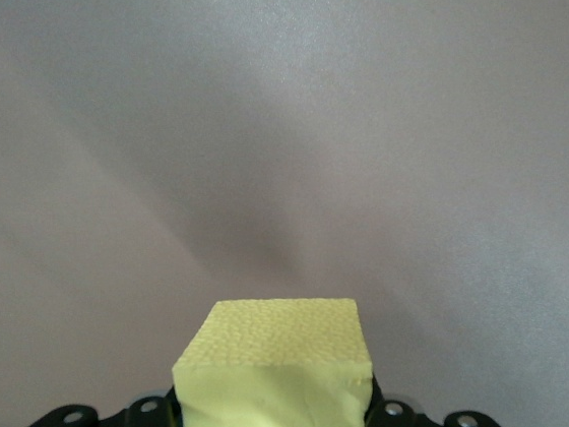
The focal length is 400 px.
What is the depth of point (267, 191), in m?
0.26
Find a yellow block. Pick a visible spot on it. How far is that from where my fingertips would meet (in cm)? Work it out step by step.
Where the fingertips would meet: at (282, 384), depth ≈ 16.4 cm
Yellow block: at (273, 373), depth ≈ 11.4 cm
Forward = object depth - fingertip depth = 11.4 - 16.4 = -5.0 cm
Right of the fingertips ≈ 0.1 cm
Down from the fingertips ≈ -2.2 cm
Distance = √(forward² + right² + down²) = √((-5.0)² + 0.1² + (-2.2)²) = 5.5 cm
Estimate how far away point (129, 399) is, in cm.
32.3
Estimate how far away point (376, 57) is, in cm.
23.4
